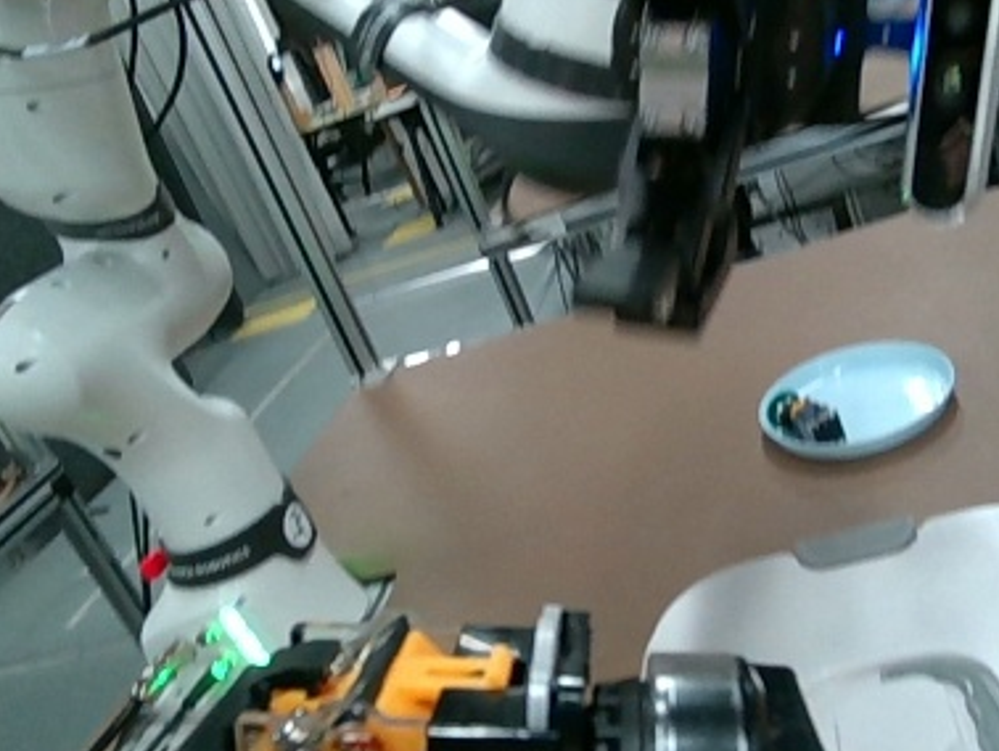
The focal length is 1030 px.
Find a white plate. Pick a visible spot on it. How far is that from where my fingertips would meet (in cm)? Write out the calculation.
Where the fingertips would meet: pixel (525, 712), depth ≈ 16.4 cm
White plate: pixel (889, 387), depth ≈ 96.8 cm
Forward = object depth − fingertip depth = 96.8 − 16.4 = 80.4 cm
Right of the fingertips ≈ 29.1 cm
Down from the fingertips ≈ -1.5 cm
Total distance = √(forward² + right² + down²) = √(80.4² + 29.1² + (-1.5)²) = 85.5 cm
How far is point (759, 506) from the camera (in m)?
0.884
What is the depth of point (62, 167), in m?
0.702
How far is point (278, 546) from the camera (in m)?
0.867
